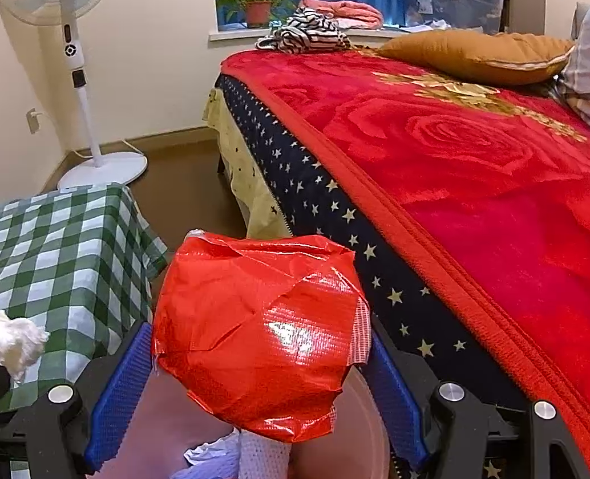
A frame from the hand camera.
1. What depth does the camera see the crumpled red plastic bag near (255, 325) at?
10 cm
2. camera to the surface at (181, 320) distance pls
11 cm
3. Which sits closer to the camera, the surface at (409, 70) or the surface at (71, 394), in this frame?
the surface at (71, 394)
